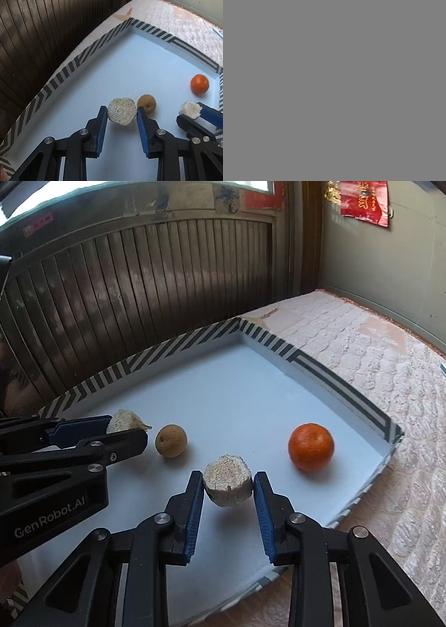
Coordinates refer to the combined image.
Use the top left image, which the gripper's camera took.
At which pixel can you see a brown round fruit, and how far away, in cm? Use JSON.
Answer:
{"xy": [147, 103], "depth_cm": 13.6}

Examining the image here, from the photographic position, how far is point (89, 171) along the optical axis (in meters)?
0.113

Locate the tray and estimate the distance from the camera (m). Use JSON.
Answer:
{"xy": [77, 60], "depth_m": 0.151}

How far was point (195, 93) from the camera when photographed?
163mm

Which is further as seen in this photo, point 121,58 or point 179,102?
point 121,58

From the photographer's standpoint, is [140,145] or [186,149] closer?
[186,149]

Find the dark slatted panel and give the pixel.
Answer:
[27,14]

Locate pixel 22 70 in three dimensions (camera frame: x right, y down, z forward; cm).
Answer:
(-20.6, -4.0, 21.2)

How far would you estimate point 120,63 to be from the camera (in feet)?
0.617

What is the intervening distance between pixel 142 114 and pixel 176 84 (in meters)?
0.109

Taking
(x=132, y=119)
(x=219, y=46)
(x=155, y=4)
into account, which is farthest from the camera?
(x=155, y=4)

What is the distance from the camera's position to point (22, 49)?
0.625ft

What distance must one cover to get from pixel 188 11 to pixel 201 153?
583 millimetres

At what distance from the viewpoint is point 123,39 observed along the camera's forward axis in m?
0.216

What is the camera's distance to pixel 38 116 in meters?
0.132

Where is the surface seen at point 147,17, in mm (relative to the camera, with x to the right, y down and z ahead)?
(102, -214, 285)

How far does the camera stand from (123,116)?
0.115 metres

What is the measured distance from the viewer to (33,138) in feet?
0.410

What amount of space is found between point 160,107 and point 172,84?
0.156 feet

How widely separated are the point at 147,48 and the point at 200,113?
0.152 metres
